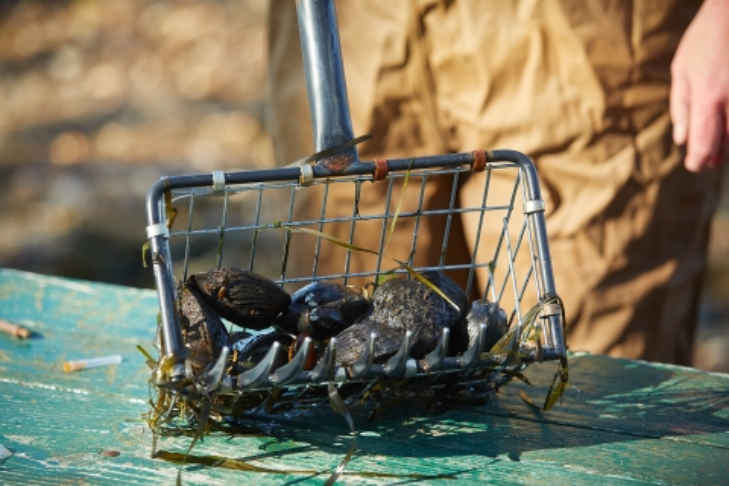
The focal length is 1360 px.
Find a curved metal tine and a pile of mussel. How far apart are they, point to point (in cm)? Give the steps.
Curved metal tine: pixel (260, 369), depth ≈ 91.6 cm
Pile of mussel: pixel (327, 328), depth ≈ 101.9 cm
Gap across the image ≈ 4.7 cm
Depth gap = 101.9 - 91.6 = 10.3 cm
Straight-line distance = √(gap across the image² + depth gap²) = √(4.7² + 10.3²) = 11.3 cm
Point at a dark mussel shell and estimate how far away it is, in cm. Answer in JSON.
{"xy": [242, 296], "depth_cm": 100.3}
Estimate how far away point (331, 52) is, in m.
1.05
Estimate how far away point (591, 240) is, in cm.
143.6
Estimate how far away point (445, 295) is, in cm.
103.4
